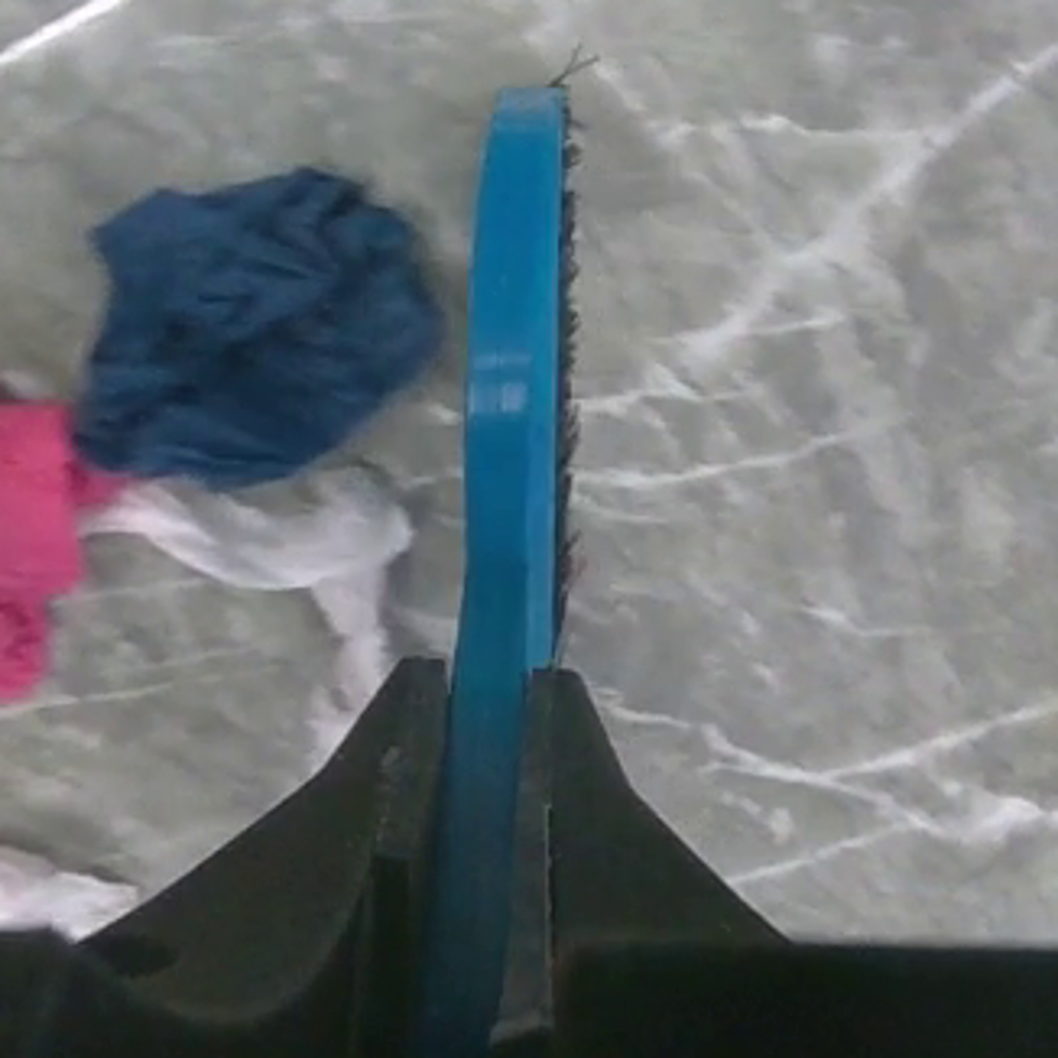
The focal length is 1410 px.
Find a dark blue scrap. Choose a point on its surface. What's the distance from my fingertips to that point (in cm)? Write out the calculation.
Where the fingertips would meet: at (490, 699), depth ≈ 14.9 cm
Dark blue scrap: at (274, 319), depth ≈ 19.7 cm
Ahead = object depth − fingertip depth = 19.7 − 14.9 = 4.8 cm
Right of the fingertips ≈ -3.2 cm
Down from the fingertips ≈ -4.7 cm
Distance = √(ahead² + right² + down²) = √(4.8² + (-3.2)² + (-4.7)²) = 7.4 cm
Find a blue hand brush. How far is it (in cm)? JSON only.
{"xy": [504, 657], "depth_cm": 13.4}
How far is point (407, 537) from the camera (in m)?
0.239
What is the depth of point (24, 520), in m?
0.200
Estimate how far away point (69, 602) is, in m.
0.228
